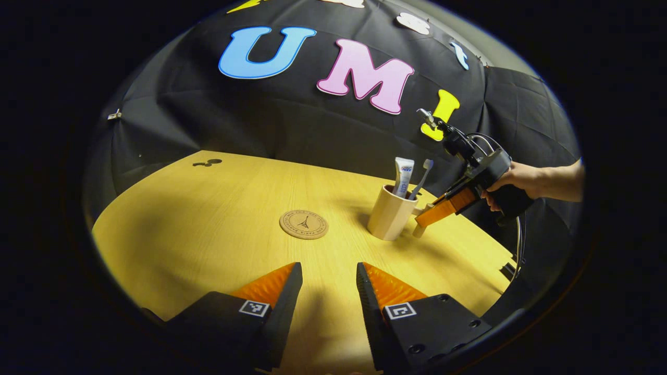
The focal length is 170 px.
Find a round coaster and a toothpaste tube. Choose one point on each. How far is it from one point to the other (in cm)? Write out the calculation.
Round coaster: at (304, 224), depth ≈ 29.9 cm
Toothpaste tube: at (404, 163), depth ≈ 30.3 cm
Gap in the image plane ≈ 23.3 cm
Depth gap = 30.3 - 29.9 = 0.4 cm
Straight-line distance = sqrt(gap in the image plane^2 + depth gap^2) = sqrt(23.3^2 + 0.4^2) = 23.3 cm
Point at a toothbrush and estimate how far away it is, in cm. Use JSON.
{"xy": [410, 198], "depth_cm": 31.4}
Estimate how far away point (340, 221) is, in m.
0.35
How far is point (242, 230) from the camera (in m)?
0.23
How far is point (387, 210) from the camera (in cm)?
30.8
